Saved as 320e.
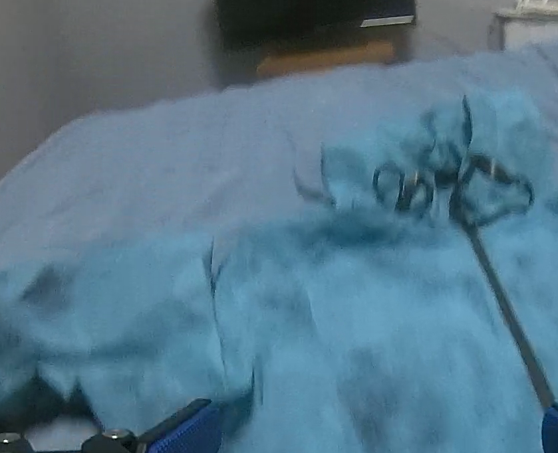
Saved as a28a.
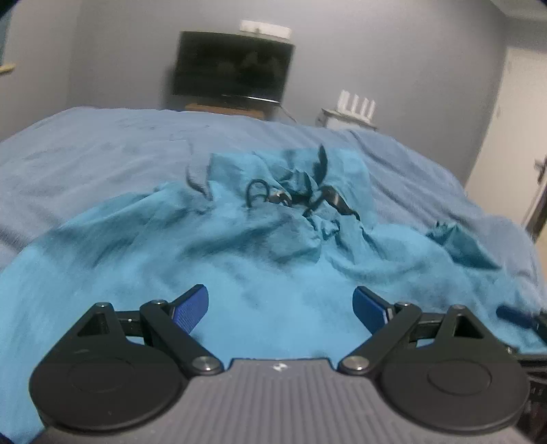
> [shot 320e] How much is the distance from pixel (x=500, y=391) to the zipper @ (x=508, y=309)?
The distance is about 9.7 cm.
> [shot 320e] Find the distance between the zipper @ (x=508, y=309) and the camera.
I'd estimate 42.1 cm.
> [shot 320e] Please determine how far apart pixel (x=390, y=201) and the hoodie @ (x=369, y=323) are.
Just about 19.7 cm.
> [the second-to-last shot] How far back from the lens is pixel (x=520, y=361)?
Depth: 36.9 cm.
